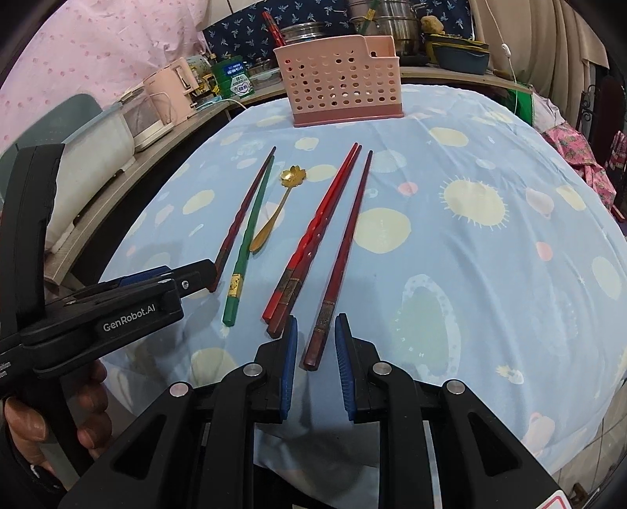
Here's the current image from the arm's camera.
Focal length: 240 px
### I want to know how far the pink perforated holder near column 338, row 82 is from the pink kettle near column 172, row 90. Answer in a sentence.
It comes to 27.1 inches.

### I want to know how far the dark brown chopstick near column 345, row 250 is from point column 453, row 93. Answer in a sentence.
It comes to 22.5 inches.

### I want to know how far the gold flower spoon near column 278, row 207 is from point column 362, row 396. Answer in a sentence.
It comes to 7.5 inches.

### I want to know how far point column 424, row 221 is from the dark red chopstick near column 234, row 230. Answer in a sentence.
It comes to 6.5 inches.

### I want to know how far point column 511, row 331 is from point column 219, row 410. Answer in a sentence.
It comes to 5.9 inches.

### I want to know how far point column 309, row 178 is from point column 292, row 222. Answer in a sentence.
It comes to 2.7 inches.

